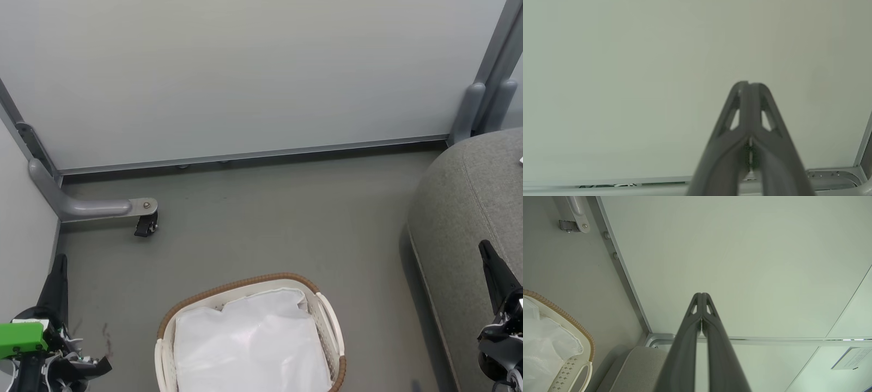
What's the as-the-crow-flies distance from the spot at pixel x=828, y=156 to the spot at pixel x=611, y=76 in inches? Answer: 25.2 inches
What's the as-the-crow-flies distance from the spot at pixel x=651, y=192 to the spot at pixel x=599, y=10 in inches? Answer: 19.6 inches
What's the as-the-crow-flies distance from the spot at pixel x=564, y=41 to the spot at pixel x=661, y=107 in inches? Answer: 10.2 inches
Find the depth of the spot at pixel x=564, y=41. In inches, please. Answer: 25.8 inches
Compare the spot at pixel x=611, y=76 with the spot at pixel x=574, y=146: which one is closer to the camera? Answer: The spot at pixel x=611, y=76
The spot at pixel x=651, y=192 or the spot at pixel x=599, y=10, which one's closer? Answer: The spot at pixel x=599, y=10
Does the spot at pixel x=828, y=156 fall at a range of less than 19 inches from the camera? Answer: No
